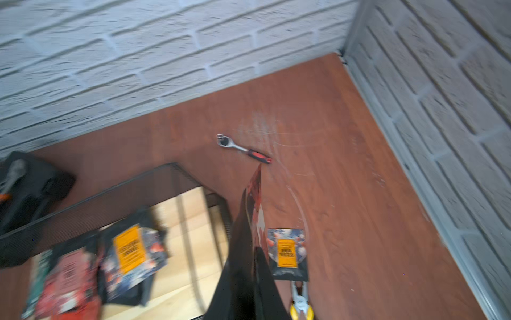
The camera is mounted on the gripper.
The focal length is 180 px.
Which one is deeper in the image, the orange label at (x=128, y=243) or the red-black handle at (x=256, y=155)? Reply in plain English.
The red-black handle, by depth.
Is the width of the orange label at (x=128, y=243) above 0.09 meters?
Nope
Tell me how far into the scene the red-handled ratchet wrench at (x=224, y=141) sits, measured from the camera. Reply in plain English.
Depth: 0.473 meters.
Any idea how far the red-handled ratchet wrench at (x=224, y=141) is from the red-black handle at (x=256, y=155)? Reply in plain English.
It's about 0.094 meters.
